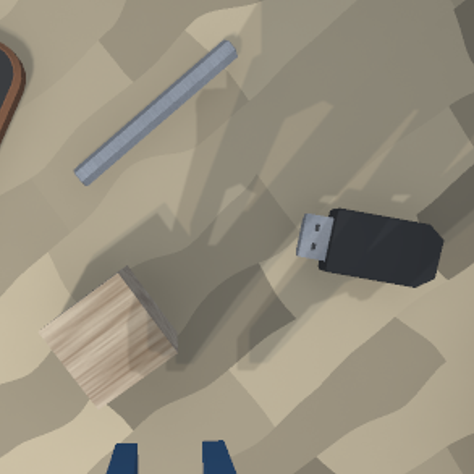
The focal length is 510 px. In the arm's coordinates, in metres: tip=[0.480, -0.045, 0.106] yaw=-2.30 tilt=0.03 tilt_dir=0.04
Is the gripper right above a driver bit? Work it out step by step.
Driver bit: pixel (156, 112)
Going straight down, the gripper lands at: (171, 413)
Gap right in the picture ≈ -0.002 m
Gap up in the picture ≈ 0.101 m
Picture right, in the arm's axes = (cos(yaw), sin(yaw)) = (cos(-2.30), sin(-2.30)) = (-0.666, -0.746)
Picture up, in the arm's axes = (-sin(yaw), cos(yaw)) = (0.746, -0.666)
Move = gap right × picture right + gap up × picture up = -0.002 × (-0.666, -0.746) + 0.101 × (0.746, -0.666) = (0.077, -0.066) m
Target = tip + move = (0.480, -0.045) + (0.077, -0.066) = (0.557, -0.111) m
Length of the move = √(0.077² + (-0.066)²) = 0.101 m
Lined up (within 0.02 m)? 0.101 ≥ 0.02, so no
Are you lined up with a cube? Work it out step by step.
Cube: pixel (112, 337)
Going straight down, the gripper lands at: (171, 413)
Gap right in the picture ≈ -0.016 m
Gap up in the picture ≈ 0.034 m
Picture right, in the arm's axes = (cos(yaw), sin(yaw)) = (cos(-2.30), sin(-2.30)) = (-0.666, -0.746)
Picture up, in the arm's axes = (-sin(yaw), cos(yaw)) = (0.746, -0.666)
Move = gap right × picture right + gap up × picture up = -0.016 × (-0.666, -0.746) + 0.034 × (0.746, -0.666) = (0.036, -0.011) m
Target = tip + move = (0.480, -0.045) + (0.036, -0.011) = (0.516, -0.056) m
Length of the move = √(0.036² + (-0.011)²) = 0.038 m
Lined up (within 0.02 m)? 0.038 ≥ 0.02, so no
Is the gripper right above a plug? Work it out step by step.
Plug: pixel (371, 246)
Going straight down, the gripper lands at: (171, 413)
Gap right in the picture ≈ 0.065 m
Gap up in the picture ≈ 0.057 m
Picture right, in the arm's axes = (cos(yaw), sin(yaw)) = (cos(-2.30), sin(-2.30)) = (-0.666, -0.746)
Picture up, in the arm's axes = (-sin(yaw), cos(yaw)) = (0.746, -0.666)
Move = gap right × picture right + gap up × picture up = 0.065 × (-0.666, -0.746) + 0.057 × (0.746, -0.666) = (-0.001, -0.086) m
Target = tip + move = (0.480, -0.045) + (-0.001, -0.086) = (0.479, -0.131) m
Length of the move = √((-0.001)² + (-0.086)²) = 0.086 m
Lined up (within 0.02 m)? 0.086 ≥ 0.02, so no
